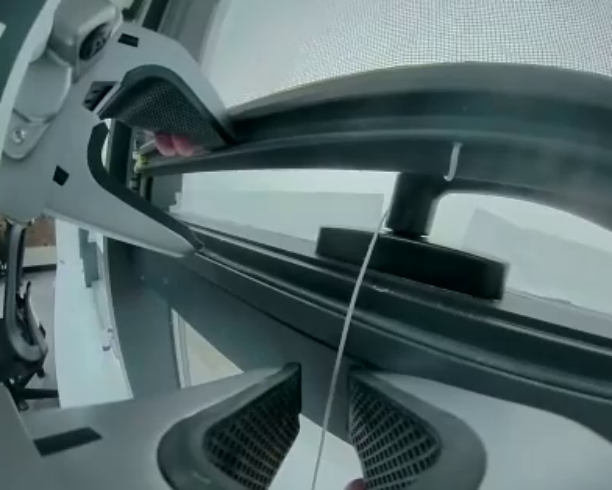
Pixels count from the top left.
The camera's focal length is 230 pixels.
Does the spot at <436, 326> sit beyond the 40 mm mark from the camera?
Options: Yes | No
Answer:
Yes
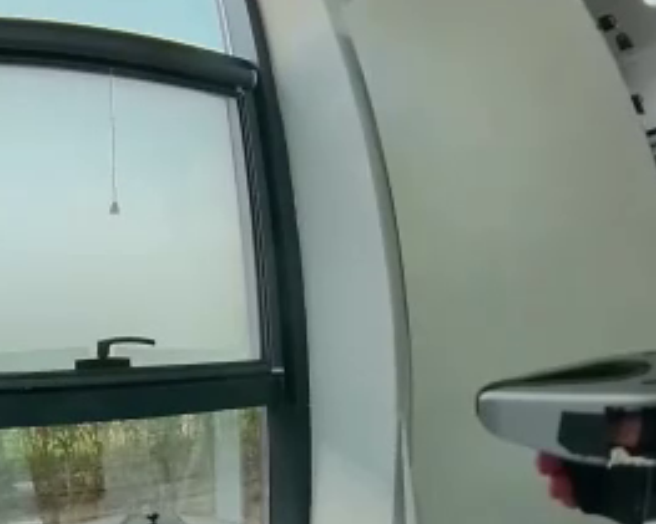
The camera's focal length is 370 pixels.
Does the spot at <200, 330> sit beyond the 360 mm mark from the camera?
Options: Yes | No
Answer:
Yes
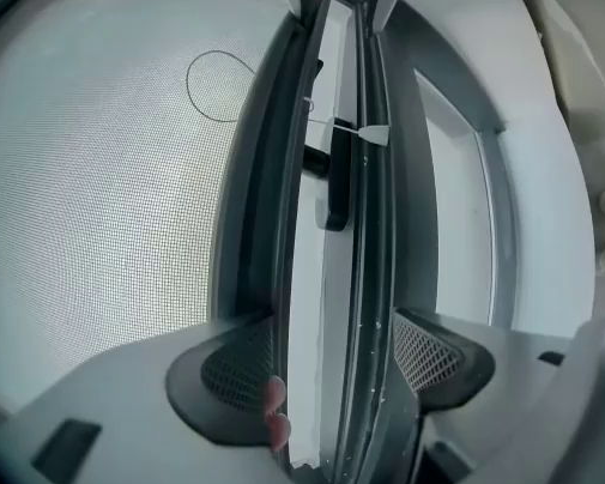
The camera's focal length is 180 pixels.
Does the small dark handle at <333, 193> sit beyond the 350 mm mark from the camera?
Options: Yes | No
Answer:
No
